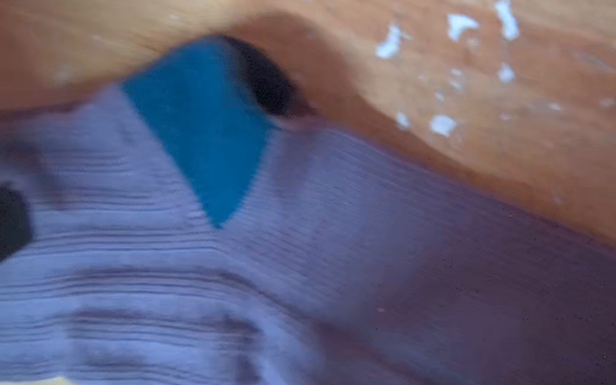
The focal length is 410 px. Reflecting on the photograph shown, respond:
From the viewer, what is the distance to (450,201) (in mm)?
101

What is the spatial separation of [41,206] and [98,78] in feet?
0.142

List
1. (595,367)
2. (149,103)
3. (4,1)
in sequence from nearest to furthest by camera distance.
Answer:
(595,367) → (149,103) → (4,1)

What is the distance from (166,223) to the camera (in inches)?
5.15

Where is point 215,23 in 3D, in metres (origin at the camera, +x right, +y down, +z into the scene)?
(-0.025, -0.045, 0.129)

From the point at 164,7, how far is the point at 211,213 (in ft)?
0.198

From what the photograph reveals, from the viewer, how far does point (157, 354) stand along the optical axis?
0.135 m

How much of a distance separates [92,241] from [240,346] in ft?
0.191

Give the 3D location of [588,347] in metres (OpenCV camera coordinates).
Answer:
(0.068, 0.035, 0.088)

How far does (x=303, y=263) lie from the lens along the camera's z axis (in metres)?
0.116

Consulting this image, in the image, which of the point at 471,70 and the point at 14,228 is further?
the point at 14,228

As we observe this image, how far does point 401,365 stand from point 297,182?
0.054 metres

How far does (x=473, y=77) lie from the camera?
0.330ft

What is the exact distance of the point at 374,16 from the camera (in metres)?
0.110

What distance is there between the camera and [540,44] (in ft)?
0.307

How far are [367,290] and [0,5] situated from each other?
0.154 metres

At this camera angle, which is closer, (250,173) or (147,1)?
(250,173)

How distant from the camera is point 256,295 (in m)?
0.122

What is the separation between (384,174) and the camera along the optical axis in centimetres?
10.6

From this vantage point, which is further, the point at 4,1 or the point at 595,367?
the point at 4,1

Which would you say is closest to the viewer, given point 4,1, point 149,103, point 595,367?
point 595,367

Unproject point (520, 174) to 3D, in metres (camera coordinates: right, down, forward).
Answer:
(0.054, -0.004, 0.098)

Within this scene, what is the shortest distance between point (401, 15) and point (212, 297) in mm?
91
